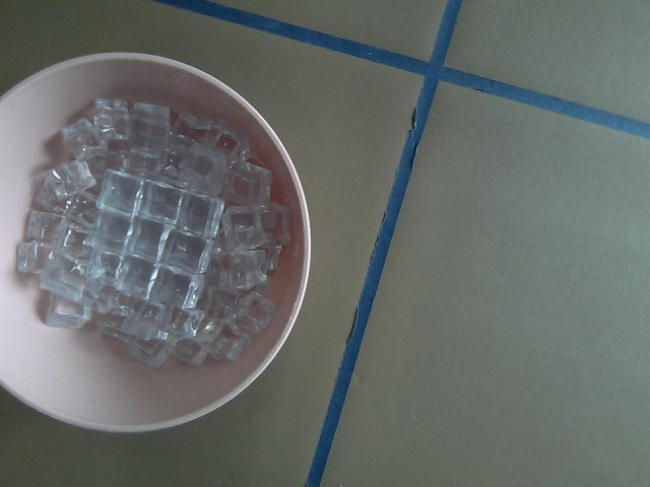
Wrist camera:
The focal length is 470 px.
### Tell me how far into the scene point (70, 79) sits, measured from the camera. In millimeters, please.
Around 257 mm.

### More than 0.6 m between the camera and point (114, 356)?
no

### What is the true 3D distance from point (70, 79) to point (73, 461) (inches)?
About 10.7 in.

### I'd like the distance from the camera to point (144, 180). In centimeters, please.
Looks like 28.6 cm.

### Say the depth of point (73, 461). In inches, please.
About 13.7 in from the camera.

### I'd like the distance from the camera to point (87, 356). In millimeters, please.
The depth is 301 mm.

